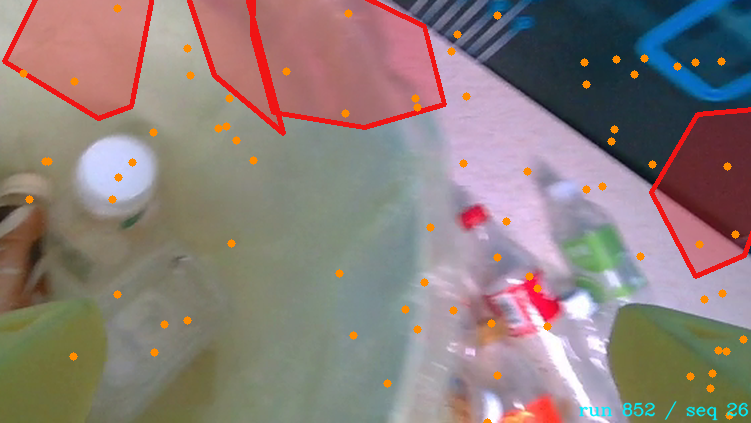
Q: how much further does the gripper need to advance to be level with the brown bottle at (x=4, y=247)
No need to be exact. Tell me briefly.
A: 198 mm from the fingertips.
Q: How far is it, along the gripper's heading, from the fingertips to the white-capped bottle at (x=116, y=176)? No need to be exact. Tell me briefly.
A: 162 mm forward.
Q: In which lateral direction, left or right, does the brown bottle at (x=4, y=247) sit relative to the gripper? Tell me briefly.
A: From what I can see, left.
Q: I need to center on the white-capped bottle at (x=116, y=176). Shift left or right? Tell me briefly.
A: Should be left.
